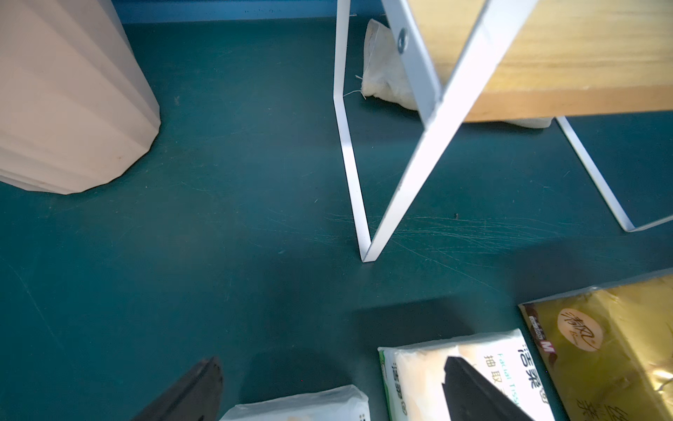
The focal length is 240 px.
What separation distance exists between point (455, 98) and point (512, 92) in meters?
0.020

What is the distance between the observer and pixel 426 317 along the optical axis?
0.642 feet

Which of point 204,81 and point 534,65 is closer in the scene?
point 534,65

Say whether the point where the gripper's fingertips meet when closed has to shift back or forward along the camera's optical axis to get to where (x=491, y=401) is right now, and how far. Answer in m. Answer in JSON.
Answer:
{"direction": "back", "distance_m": 0.030}

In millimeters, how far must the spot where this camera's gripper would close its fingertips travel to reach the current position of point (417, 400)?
78

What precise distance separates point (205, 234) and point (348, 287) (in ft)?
0.440

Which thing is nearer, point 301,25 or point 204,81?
point 204,81

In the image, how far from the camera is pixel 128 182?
0.740 ft

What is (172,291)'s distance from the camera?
7.58 inches

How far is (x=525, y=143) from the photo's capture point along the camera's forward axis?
0.268m

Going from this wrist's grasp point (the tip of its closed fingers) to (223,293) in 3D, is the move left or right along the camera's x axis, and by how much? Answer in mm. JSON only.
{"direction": "left", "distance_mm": 91}

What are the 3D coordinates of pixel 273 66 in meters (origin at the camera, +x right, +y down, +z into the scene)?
(-0.075, -0.179, 0.292)

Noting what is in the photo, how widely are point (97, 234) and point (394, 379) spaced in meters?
0.266

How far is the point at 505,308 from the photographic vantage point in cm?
20.2

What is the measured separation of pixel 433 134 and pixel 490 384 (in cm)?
8.2

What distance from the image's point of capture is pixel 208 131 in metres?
0.252

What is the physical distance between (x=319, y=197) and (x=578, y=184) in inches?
10.91

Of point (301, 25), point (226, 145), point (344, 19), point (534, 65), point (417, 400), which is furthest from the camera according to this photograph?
point (301, 25)

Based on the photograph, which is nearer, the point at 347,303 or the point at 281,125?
the point at 347,303

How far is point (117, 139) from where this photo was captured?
7.78 inches

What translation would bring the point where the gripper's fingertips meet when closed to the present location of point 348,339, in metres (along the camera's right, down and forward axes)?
(0.012, 0.037, 0.091)

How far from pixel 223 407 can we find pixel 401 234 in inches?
7.42

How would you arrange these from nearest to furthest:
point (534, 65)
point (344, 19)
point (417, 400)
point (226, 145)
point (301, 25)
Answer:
point (534, 65)
point (417, 400)
point (344, 19)
point (226, 145)
point (301, 25)

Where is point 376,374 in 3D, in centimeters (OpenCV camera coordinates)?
(3.3, 11.0, 17.9)

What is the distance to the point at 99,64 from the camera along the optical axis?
0.551 feet

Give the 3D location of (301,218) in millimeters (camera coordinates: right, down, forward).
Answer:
(-30, -2, 221)

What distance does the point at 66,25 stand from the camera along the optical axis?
14.4 cm
